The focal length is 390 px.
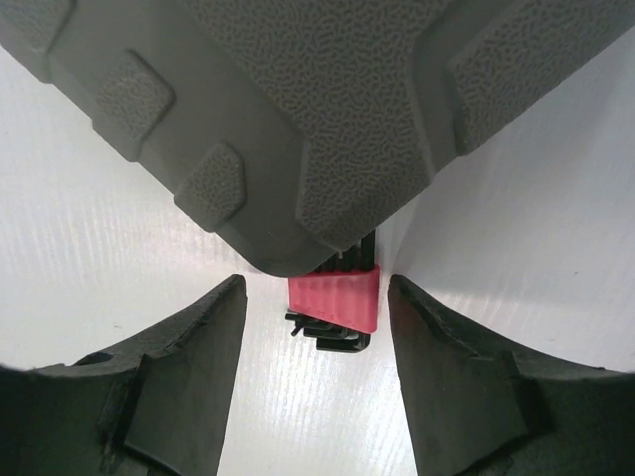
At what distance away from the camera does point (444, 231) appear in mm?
139

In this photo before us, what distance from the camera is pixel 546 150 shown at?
0.12m

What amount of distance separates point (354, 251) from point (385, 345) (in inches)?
1.88

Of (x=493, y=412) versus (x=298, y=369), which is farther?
(x=298, y=369)

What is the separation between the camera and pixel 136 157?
0.311 ft

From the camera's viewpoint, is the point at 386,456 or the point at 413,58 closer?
the point at 413,58

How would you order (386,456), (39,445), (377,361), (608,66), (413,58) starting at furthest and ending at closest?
1. (386,456)
2. (377,361)
3. (608,66)
4. (413,58)
5. (39,445)

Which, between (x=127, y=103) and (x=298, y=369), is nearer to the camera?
(x=127, y=103)

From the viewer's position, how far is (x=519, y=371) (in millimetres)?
62

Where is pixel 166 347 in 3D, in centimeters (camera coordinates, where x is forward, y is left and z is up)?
(8.1, 3.1, -2.3)

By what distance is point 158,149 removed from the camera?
3.60 inches

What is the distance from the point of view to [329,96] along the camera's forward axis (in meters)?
0.08

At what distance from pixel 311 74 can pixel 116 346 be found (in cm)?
7.0

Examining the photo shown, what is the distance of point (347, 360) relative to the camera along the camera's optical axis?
0.567 ft

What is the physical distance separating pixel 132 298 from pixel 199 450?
10.5 cm

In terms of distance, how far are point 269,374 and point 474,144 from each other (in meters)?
0.14

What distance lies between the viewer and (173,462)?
77mm

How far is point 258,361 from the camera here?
0.594ft

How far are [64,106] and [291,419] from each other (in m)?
0.17

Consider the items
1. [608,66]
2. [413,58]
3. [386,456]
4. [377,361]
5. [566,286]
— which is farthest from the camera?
[386,456]

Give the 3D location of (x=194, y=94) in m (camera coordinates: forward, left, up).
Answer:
(0.084, 0.027, 0.031)

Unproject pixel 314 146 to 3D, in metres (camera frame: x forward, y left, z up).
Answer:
(0.085, 0.001, 0.020)

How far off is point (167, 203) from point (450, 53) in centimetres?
11.6
